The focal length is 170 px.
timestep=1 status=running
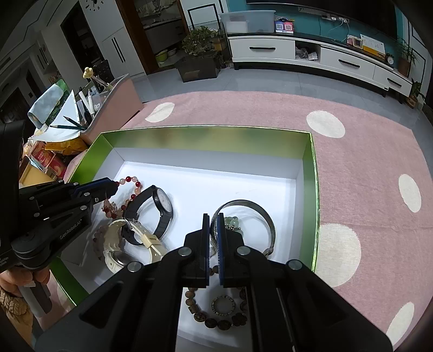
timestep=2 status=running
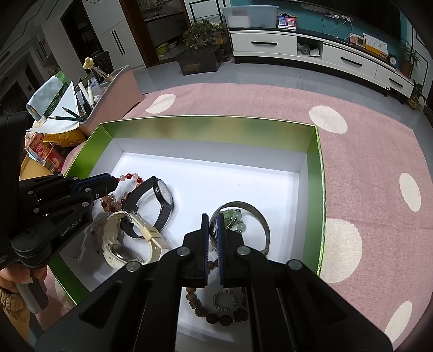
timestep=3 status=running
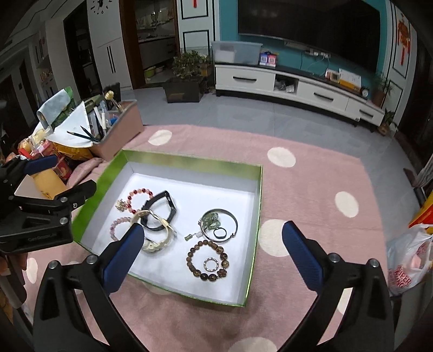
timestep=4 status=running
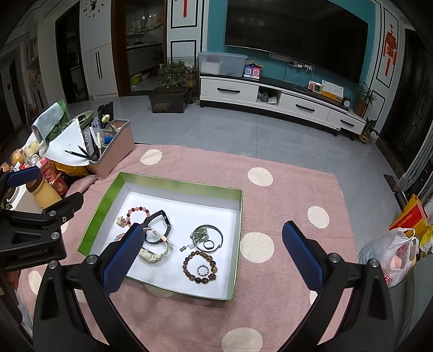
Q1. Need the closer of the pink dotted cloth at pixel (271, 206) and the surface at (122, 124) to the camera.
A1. The pink dotted cloth at pixel (271, 206).

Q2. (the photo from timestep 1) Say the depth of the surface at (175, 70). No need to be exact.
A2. Around 1.85 m.

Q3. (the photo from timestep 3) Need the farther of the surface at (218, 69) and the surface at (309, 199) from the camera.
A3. Probably the surface at (218, 69).

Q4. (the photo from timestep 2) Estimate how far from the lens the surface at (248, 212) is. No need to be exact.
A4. It's about 0.16 m away.

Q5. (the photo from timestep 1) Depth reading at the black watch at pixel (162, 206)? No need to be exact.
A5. Somewhere near 0.16 m.

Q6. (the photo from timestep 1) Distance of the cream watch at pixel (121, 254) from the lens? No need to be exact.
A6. I'd say 0.15 m.

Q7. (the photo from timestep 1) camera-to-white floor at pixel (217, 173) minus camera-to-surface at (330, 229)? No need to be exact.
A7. Looks like 0.07 m.

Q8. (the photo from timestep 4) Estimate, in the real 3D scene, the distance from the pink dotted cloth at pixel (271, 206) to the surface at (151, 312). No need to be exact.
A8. roughly 0.35 m

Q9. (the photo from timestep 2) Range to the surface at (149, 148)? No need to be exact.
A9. The surface at (149, 148) sits about 0.22 m away.

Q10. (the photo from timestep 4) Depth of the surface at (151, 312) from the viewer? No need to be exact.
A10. Approximately 0.20 m.

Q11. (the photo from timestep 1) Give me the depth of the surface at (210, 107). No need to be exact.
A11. It's roughly 0.30 m from the lens.

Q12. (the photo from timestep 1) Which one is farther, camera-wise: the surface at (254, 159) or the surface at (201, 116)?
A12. I think the surface at (201, 116).

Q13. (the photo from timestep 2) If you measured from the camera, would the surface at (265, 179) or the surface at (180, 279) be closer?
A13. The surface at (180, 279) is closer.

